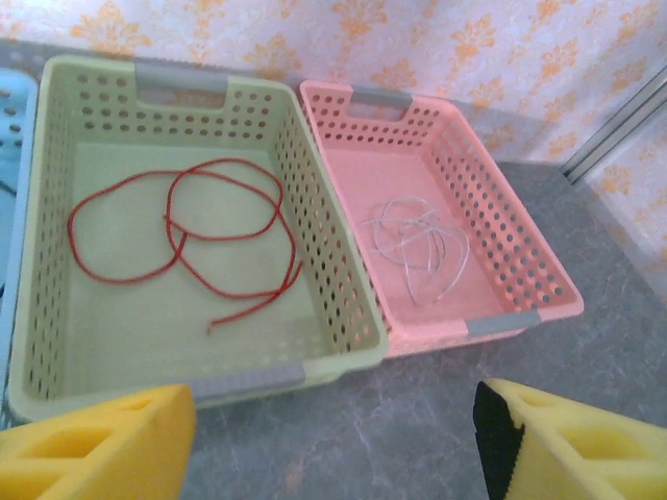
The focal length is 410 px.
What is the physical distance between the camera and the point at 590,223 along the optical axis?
61.8 centimetres

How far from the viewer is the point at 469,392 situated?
0.372 m

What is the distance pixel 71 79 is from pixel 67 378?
24.2 centimetres

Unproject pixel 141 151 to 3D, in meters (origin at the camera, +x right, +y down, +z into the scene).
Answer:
(-0.185, -0.098, 0.403)

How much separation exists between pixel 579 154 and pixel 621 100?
0.330 feet

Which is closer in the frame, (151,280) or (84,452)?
(84,452)

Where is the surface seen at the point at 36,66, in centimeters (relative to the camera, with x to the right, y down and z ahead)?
(-24.6, -15.6, 34.3)

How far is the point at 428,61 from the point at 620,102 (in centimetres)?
36.6

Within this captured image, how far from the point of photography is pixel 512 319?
0.324 m

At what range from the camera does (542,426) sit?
68mm

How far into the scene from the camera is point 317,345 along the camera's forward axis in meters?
0.345

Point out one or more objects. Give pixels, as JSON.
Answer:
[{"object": "pale whitish cable", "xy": [417, 245]}]

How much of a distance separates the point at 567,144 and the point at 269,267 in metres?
0.566

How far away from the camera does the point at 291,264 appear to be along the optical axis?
38.0 centimetres

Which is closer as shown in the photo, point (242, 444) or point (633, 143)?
point (242, 444)

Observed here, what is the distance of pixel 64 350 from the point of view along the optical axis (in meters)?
0.276

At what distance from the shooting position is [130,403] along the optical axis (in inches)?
3.15

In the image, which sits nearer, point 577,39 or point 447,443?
point 447,443
